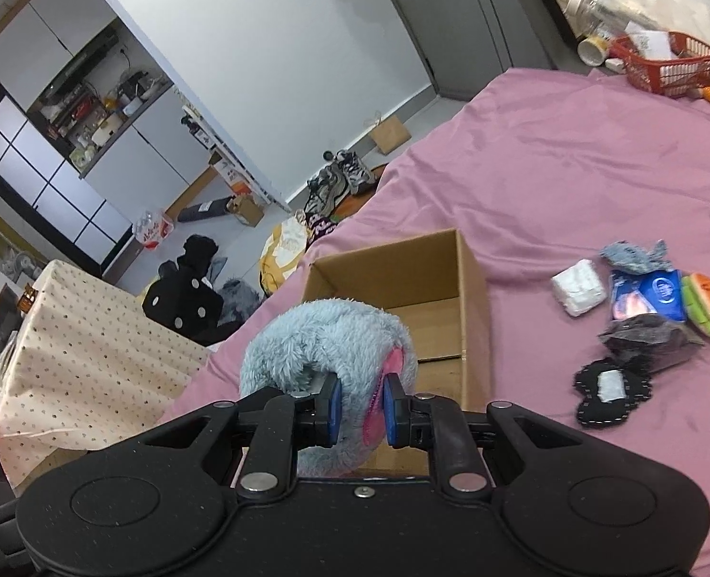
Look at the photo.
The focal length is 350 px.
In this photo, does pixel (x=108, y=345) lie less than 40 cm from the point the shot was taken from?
no
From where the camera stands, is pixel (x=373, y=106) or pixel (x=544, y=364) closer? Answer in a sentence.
Pixel (x=544, y=364) is closest.
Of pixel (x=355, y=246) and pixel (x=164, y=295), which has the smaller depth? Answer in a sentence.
Pixel (x=355, y=246) is the nearer one.
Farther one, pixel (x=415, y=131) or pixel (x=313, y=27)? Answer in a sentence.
The farther one is pixel (x=415, y=131).
